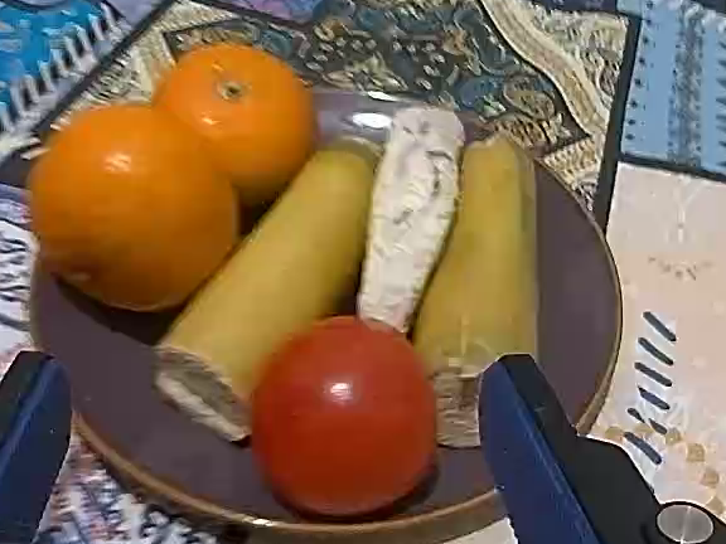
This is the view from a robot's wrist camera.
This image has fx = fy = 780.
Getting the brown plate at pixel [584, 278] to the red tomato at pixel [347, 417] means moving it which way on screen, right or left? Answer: left
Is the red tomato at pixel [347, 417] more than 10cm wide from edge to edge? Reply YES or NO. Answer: NO
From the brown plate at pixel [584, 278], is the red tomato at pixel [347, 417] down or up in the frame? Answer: down
